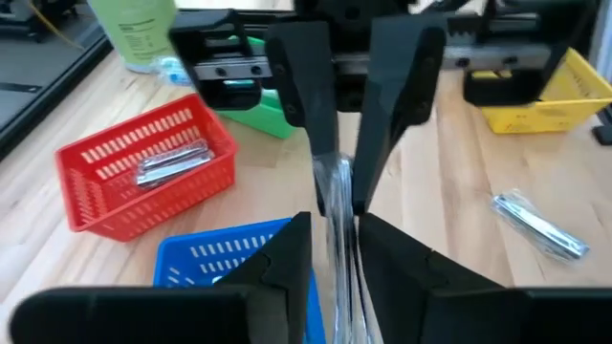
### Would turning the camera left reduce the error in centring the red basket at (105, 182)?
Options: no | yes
yes

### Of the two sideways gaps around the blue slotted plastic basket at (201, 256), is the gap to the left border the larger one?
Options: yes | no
no

